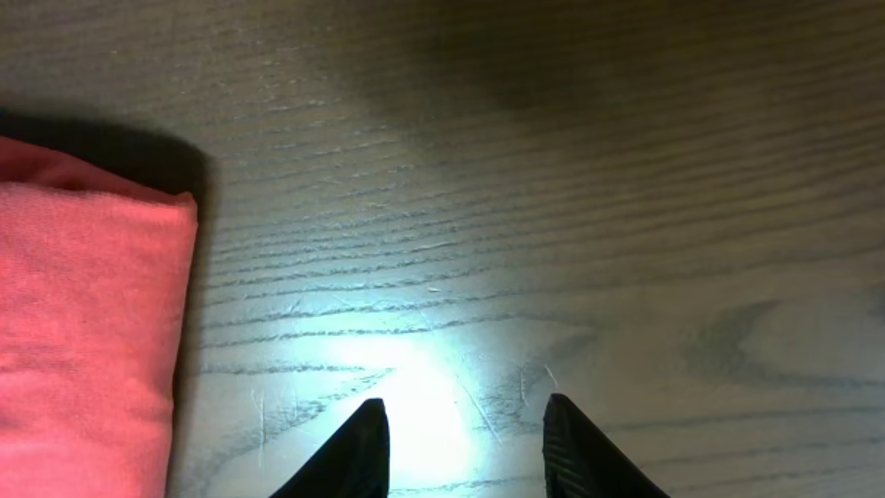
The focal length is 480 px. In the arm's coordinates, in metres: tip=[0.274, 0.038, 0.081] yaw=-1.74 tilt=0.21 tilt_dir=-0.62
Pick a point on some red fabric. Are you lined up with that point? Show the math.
Red fabric: at (95, 232)
Going straight down, the gripper lands at: (441, 293)
Offset right in the picture ≈ -0.114 m
Offset up in the picture ≈ 0.029 m
Picture right, in the arm's axes = (cos(yaw), sin(yaw)) = (cos(-1.74), sin(-1.74)) = (-0.168, -0.986)
Picture up, in the arm's axes = (-sin(yaw), cos(yaw)) = (0.986, -0.168)
Move = offset right · picture right + offset up · picture up = -0.114 · (-0.168, -0.986) + 0.029 · (0.986, -0.168) = (0.048, 0.108) m
New position = tip + move = (0.274, 0.038) + (0.048, 0.108) = (0.322, 0.146) m
Distance to move = √(0.048² + 0.108²) = 0.118 m
Lined up (within 0.02 m)? 0.118 ≥ 0.02, so no
